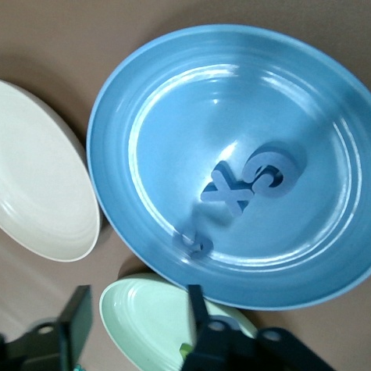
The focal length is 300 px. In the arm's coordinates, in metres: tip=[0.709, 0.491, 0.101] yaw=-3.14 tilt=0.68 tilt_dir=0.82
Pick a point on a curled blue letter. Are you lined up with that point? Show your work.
Curled blue letter: pixel (273, 173)
Going straight down, the gripper lands at: (199, 210)
Offset right in the image ≈ 0.046 m
Offset up in the image ≈ 0.047 m
Image right, in the arm's axes = (cos(yaw), sin(yaw)) = (cos(-3.14), sin(-3.14)) = (-1.000, -0.002)
Image up, in the arm's axes = (-sin(yaw), cos(yaw)) = (0.002, -1.000)
Move = offset right × image right + offset up × image up = 0.046 × (-1.000, -0.002) + 0.047 × (0.002, -1.000) = (-0.046, -0.047) m
New position = tip + move = (0.709, 0.491) + (-0.046, -0.047) = (0.663, 0.444) m
Length of the move = √((-0.046)² + (-0.047)²) = 0.066 m
Lined up (within 0.02 m)? 0.066 ≥ 0.02, so no
